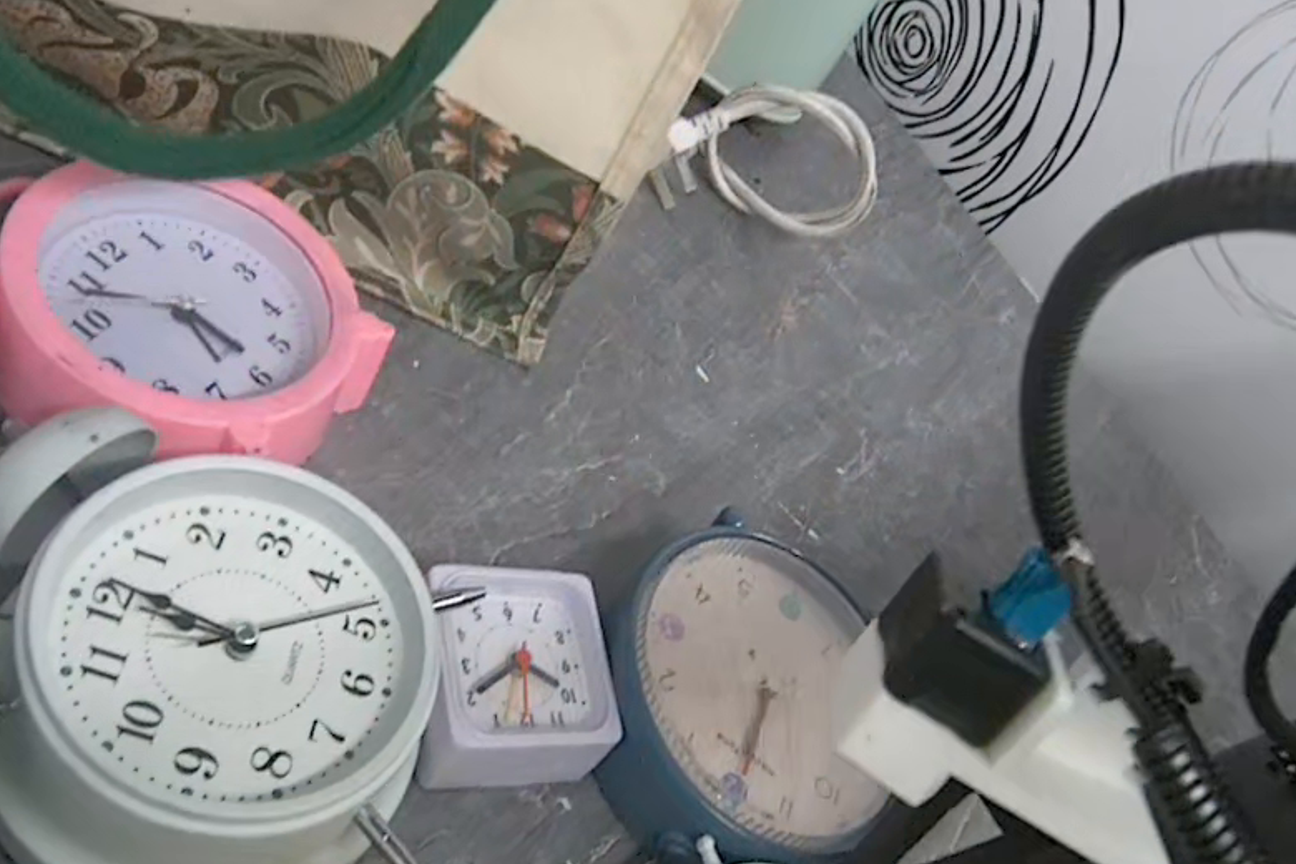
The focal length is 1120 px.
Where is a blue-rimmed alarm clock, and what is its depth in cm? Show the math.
Pixel: (735, 630)
Edges: (740, 860), (745, 526)
Size in the image = √((745 − 740)² + (860 − 526)²) = 334 px
Real size ≈ 12.3 cm
Depth = focal length × real size ÷ size in the image = 1120 × 12.3 ÷ 334 = 41.2 cm
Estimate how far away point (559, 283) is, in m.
0.445
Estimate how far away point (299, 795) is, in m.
0.283
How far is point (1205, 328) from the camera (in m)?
0.764
